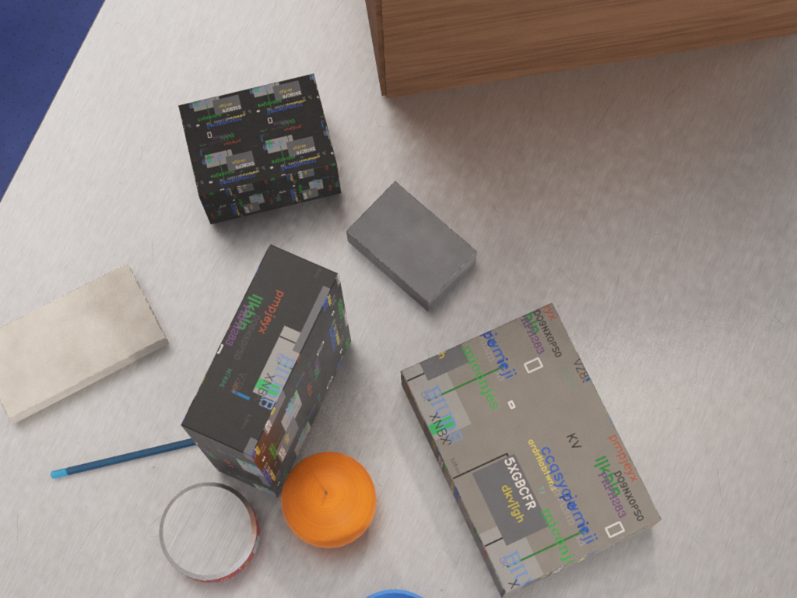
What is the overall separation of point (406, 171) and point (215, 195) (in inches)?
7.53

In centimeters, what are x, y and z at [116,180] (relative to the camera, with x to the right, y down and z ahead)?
(-26.8, -11.3, 144.4)

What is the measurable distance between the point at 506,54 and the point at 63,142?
43.0 centimetres

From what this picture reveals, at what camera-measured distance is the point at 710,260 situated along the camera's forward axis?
1414mm

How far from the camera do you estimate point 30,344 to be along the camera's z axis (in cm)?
137.9

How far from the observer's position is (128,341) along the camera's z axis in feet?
4.521

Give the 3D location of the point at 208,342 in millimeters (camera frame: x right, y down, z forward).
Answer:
(-175, 41, 1400)

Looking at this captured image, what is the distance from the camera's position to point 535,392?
1.324 meters

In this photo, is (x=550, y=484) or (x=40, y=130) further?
(x=40, y=130)

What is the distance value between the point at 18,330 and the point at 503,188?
0.467m

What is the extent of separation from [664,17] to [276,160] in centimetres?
37.7

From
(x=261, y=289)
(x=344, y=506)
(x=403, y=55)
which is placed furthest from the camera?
(x=403, y=55)

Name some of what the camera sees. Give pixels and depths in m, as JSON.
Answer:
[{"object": "can", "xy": [209, 532], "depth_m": 1.318}]

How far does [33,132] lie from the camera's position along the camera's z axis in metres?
2.113

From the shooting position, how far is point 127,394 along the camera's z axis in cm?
138.8

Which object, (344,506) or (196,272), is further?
(196,272)

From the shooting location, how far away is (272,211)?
1.433 metres

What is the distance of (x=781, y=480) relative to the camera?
53.48 inches
